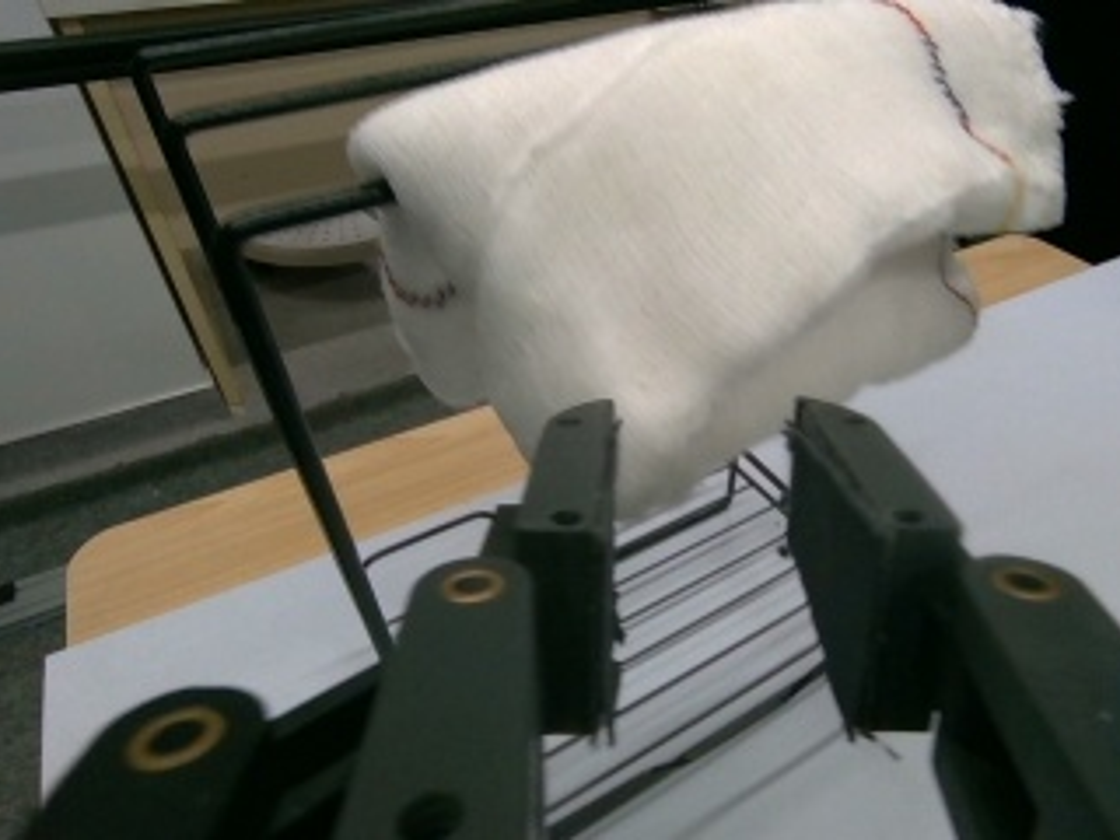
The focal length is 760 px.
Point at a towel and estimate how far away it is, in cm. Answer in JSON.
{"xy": [691, 190], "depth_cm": 12.8}
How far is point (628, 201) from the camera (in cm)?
12.6
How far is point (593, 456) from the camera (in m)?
0.090
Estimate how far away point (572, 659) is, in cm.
7.9
